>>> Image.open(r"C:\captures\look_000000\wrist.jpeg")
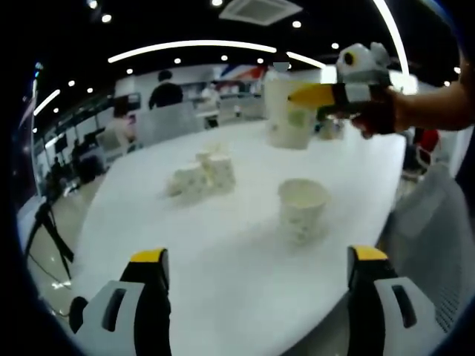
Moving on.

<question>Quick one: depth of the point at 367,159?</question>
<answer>513 mm</answer>
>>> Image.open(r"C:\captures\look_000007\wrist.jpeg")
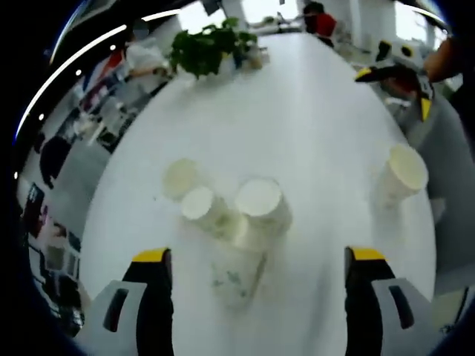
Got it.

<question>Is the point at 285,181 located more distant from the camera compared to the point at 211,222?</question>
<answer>Yep</answer>
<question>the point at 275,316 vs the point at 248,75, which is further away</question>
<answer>The point at 248,75</answer>
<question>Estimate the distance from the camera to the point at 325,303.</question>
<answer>156 mm</answer>
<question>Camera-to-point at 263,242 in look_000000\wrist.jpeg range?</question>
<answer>236 mm</answer>
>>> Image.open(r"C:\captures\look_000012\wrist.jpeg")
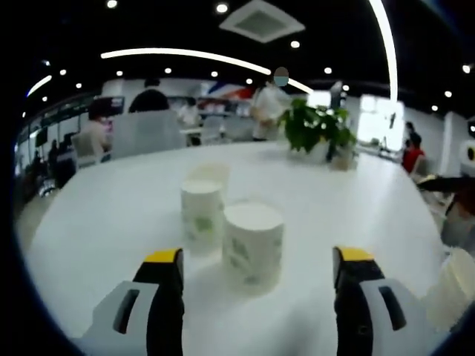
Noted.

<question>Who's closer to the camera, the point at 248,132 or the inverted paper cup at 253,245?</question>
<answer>The inverted paper cup at 253,245</answer>
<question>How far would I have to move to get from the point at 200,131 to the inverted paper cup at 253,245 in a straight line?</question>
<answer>2795 mm</answer>
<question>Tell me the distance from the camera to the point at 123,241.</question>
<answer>166 mm</answer>
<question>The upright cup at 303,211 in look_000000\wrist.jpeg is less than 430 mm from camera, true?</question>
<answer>Yep</answer>
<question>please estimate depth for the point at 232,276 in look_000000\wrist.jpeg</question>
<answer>184 mm</answer>
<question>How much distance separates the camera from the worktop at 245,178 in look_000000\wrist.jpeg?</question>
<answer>423 mm</answer>
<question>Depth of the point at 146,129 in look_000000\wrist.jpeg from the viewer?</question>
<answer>874 mm</answer>
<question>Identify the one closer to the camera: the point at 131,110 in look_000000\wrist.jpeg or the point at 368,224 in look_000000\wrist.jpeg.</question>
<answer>The point at 368,224 in look_000000\wrist.jpeg</answer>
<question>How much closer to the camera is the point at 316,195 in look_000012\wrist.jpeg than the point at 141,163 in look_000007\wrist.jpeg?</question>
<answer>60 mm</answer>
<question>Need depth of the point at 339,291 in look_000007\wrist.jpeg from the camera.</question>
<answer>159 mm</answer>
